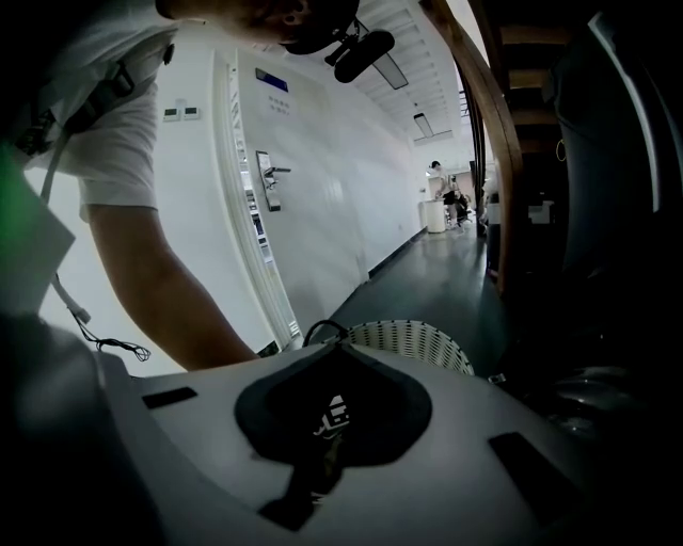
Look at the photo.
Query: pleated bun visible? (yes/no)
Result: No.
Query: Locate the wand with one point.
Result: I can't see the wand here.
